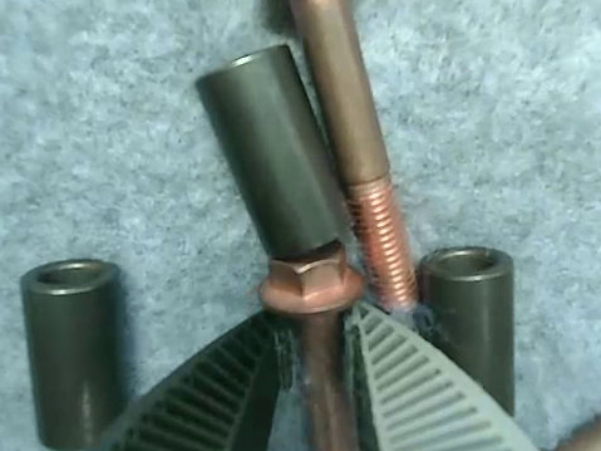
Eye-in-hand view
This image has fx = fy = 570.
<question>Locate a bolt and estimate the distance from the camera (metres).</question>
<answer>column 323, row 417, 0.114 meters</answer>
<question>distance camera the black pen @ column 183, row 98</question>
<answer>Not in frame</answer>
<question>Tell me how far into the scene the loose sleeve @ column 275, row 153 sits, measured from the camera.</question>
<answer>~0.095 meters</answer>
